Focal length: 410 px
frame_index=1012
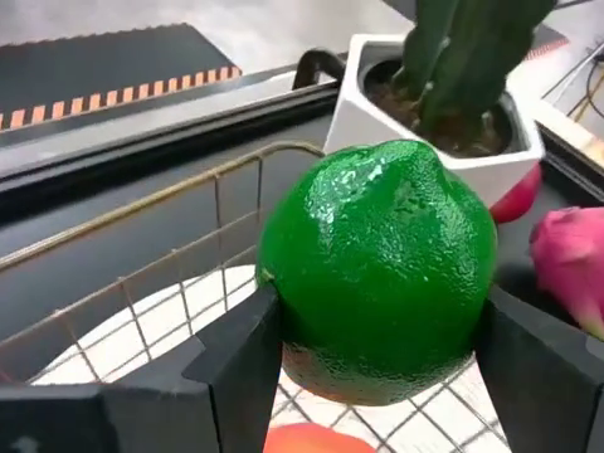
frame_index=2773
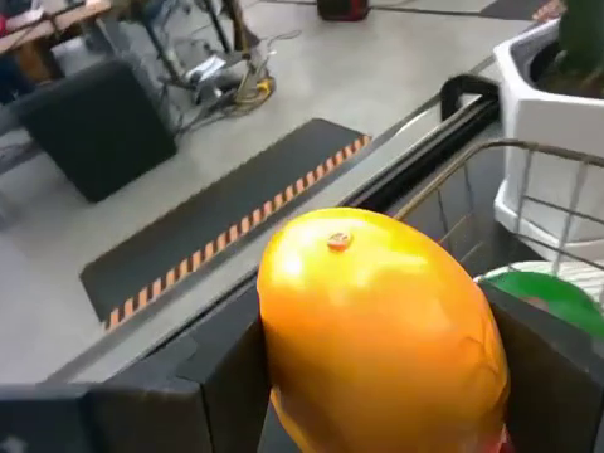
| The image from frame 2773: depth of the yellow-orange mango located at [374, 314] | 2.9 inches |
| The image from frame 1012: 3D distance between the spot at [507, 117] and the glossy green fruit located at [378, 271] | 9.0 inches |
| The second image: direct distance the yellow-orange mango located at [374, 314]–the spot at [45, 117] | 96.0 inches |
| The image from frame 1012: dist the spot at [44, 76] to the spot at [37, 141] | 15.1 inches |
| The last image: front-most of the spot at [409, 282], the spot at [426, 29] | the spot at [409, 282] |
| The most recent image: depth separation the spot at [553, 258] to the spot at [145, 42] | 117.7 inches |
